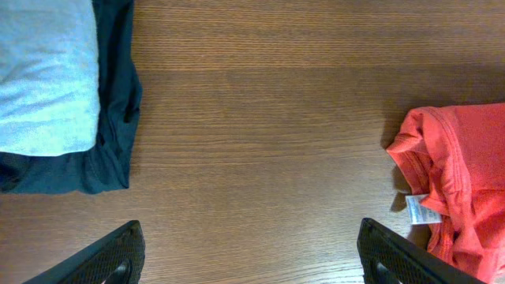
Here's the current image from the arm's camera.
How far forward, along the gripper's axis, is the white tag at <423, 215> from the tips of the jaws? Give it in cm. ~16.5 centimetres
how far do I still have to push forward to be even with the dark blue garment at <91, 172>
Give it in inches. ~5.3 inches
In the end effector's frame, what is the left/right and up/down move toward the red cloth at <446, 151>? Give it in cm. 20.4 centimetres to the right; 5.4 centimetres down
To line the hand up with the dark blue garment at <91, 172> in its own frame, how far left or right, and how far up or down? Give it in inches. 6.1 inches to the left; 2.4 inches down
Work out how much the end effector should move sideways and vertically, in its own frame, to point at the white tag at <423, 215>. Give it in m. 0.205 metres to the right; 0.140 metres down
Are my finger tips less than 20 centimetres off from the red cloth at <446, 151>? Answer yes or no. no
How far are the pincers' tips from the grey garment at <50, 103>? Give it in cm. ~18.7 centimetres
